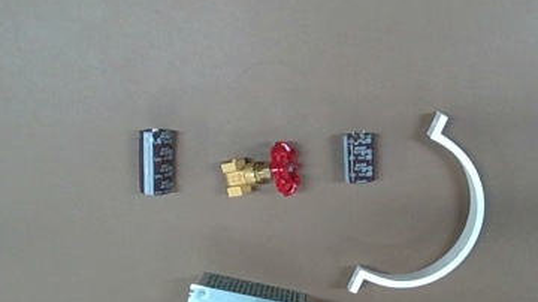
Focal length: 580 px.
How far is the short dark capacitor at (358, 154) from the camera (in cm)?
54.6
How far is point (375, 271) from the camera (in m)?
0.60
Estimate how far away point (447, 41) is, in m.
0.56
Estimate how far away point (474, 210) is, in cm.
57.1
